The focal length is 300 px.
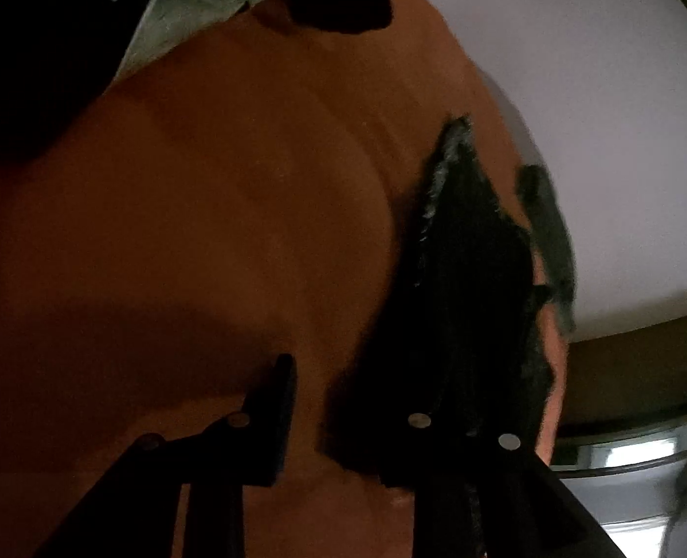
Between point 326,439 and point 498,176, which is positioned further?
point 498,176

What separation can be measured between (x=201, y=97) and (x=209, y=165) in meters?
0.041

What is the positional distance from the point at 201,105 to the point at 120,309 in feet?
0.336

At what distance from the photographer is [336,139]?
0.184 m

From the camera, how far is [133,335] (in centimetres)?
8.7

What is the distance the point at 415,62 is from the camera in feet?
1.190

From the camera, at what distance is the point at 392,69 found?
0.942 feet

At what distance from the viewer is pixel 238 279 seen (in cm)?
12.2

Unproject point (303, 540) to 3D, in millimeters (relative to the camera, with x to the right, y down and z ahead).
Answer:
(-19, 137, 113)

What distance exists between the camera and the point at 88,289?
7.7 cm

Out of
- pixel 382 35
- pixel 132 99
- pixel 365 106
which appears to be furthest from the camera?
pixel 382 35

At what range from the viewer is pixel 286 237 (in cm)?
14.3

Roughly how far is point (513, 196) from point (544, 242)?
0.234m

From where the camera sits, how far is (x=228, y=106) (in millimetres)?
130

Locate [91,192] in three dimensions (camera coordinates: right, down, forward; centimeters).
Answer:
(-9.4, -3.3, 8.0)

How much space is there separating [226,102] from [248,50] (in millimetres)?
56

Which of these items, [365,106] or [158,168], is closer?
[158,168]

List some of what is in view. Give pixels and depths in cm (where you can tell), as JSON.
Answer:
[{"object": "grey-white cloth", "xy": [198, 10]}, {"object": "black garment", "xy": [468, 270]}, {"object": "orange blanket", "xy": [183, 245], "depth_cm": 10.7}, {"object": "white wall", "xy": [600, 122]}]
